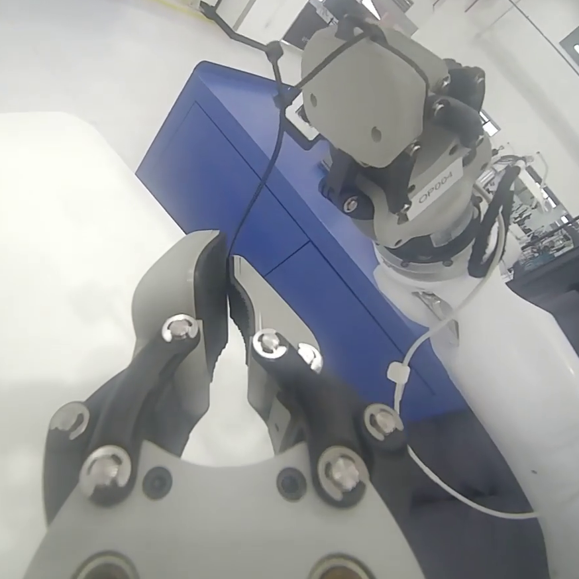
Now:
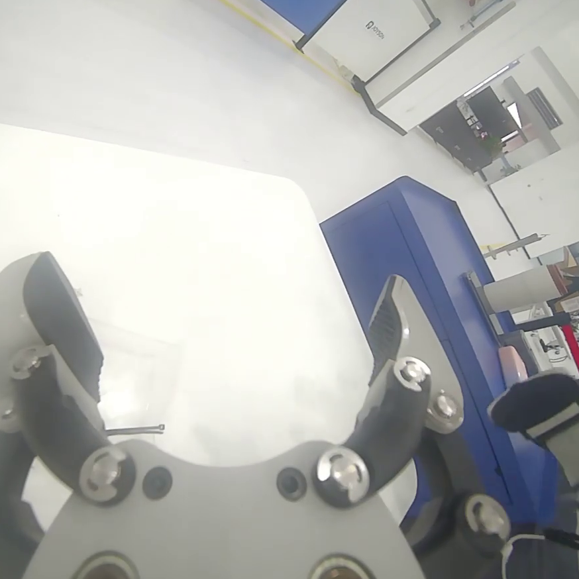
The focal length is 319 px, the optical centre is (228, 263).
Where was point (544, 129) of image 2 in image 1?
[400, 13]
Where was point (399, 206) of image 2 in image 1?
[209, 102]
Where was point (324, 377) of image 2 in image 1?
hidden
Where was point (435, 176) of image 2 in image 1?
hidden
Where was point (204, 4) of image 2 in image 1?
out of view
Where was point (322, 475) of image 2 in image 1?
on the gripper
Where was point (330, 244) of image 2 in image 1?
[160, 179]
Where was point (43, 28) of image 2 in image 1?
out of view
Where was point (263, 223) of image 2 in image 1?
[7, 180]
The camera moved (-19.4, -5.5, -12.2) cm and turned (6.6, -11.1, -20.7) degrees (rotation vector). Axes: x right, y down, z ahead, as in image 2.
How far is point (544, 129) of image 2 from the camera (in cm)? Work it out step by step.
Match in image 1: (400, 13)
Lens distortion: too large to triangulate
Estimated depth ~ 470.6 cm
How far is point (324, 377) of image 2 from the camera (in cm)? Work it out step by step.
Match in image 1: hidden, so can't triangulate
Estimated depth ~ 47.1 cm
